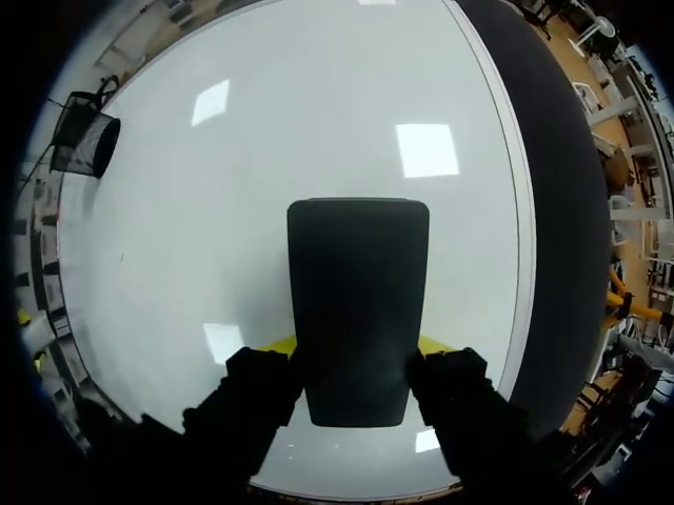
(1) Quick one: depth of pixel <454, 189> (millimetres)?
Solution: Approximately 111mm.
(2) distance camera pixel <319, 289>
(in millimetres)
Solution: Maybe 78mm.
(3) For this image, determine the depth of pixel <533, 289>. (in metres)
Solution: Roughly 0.112m.
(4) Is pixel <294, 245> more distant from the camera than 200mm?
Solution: no
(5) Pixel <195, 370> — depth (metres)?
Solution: The depth is 0.129m.
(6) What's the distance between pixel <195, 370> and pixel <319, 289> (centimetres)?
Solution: It's about 15.4cm.
